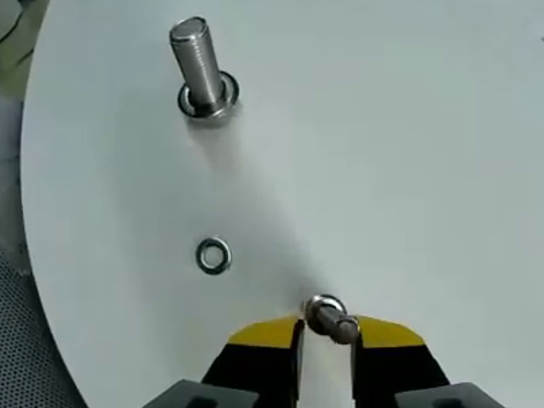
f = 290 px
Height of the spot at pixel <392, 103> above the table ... 0.0 cm.
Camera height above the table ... 14.6 cm.
